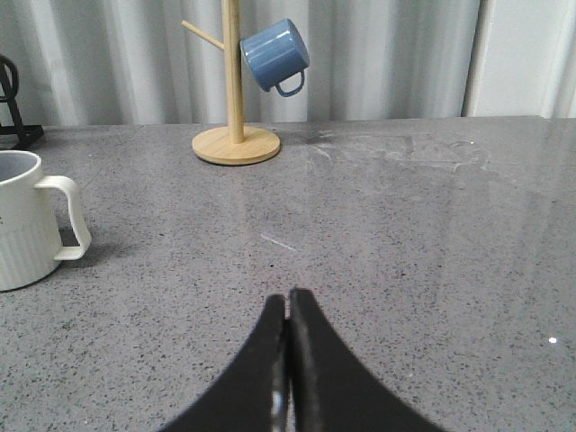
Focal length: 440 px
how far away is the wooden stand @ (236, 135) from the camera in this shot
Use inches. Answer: ~24.7 inches
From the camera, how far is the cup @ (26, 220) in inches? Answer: ~14.0 inches
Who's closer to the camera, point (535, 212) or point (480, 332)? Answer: point (480, 332)
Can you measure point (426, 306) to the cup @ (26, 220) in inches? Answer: ~12.7 inches
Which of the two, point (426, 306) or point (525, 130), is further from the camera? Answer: point (525, 130)
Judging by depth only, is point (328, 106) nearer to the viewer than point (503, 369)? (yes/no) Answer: no
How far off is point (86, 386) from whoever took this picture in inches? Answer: ~11.2 inches
